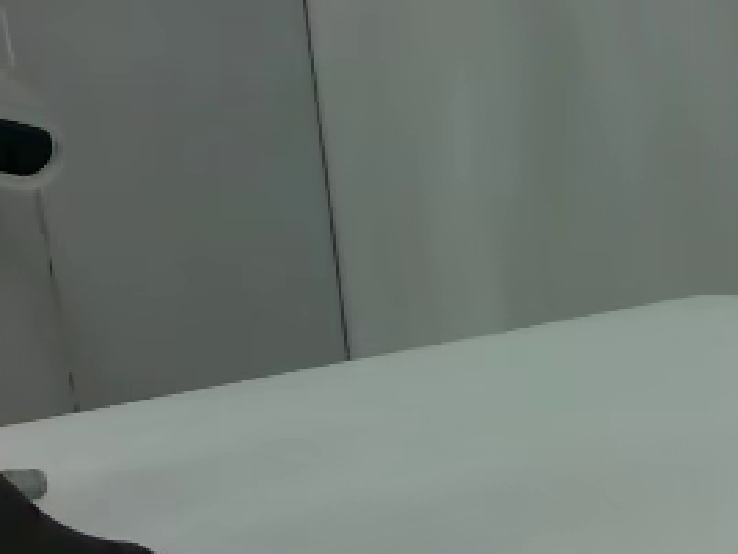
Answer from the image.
### The point at (207, 28) is how far from the camera, in m?
Looks like 2.0 metres.

### Range to the point at (194, 243), in m?
Approximately 2.0 metres.

### In this picture, how far from the camera is the point at (293, 199), in m?
2.0 metres or so.

### Identify whichever of the point at (406, 56) and the point at (45, 56) lies farther from the camera.
The point at (45, 56) is deeper.

